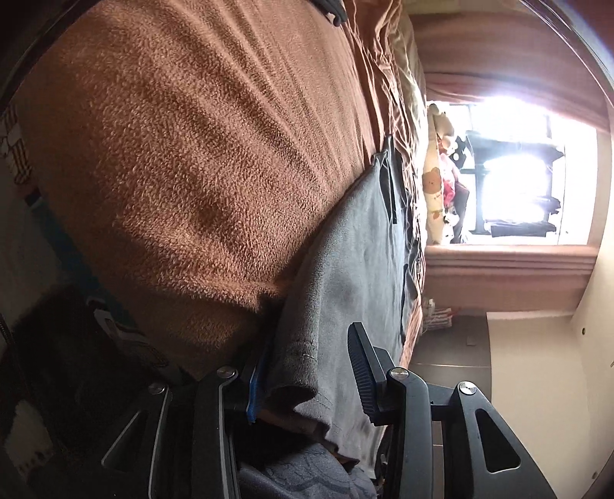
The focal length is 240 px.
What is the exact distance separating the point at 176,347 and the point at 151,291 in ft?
0.071

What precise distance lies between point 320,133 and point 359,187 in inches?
3.14

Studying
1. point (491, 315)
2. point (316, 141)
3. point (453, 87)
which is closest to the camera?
point (316, 141)

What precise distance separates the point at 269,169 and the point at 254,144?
0.016 metres

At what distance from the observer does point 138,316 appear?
2.51 inches

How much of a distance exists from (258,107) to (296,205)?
6.5 cm

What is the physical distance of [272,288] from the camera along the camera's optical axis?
0.114 m

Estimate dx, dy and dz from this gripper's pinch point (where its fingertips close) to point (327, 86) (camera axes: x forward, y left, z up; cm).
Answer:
(7.1, -2.0, 22.9)

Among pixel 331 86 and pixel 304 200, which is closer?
pixel 304 200

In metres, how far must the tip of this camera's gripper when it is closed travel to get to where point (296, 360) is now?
0.048

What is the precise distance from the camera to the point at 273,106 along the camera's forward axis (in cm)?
12.3

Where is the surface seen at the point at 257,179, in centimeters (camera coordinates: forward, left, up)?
(11.1, 2.6, 4.4)

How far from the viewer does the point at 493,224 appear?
5.799 ft

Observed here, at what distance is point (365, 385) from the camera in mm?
75

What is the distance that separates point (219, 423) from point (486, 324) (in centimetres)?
259.3

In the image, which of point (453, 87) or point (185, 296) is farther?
point (453, 87)

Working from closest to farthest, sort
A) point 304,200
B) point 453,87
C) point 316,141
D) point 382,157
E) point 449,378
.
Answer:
1. point 304,200
2. point 316,141
3. point 382,157
4. point 453,87
5. point 449,378

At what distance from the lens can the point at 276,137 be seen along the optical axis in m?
0.126

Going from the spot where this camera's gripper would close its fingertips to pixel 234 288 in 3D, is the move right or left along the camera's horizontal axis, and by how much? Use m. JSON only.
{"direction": "left", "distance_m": 0.029}

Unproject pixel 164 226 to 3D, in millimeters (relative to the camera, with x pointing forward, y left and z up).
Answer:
(67, 48, 13)

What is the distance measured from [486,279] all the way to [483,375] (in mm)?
858

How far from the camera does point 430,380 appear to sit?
64.81 inches

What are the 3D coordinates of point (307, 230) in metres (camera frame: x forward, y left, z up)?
(0.151, 0.001, 0.023)

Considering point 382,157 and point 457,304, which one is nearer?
point 382,157

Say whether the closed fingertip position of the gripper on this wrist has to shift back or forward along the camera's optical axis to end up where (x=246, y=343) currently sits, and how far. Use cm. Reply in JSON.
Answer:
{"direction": "back", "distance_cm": 3.7}

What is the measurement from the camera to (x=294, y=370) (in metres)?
0.080

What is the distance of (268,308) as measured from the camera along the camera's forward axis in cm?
10.6
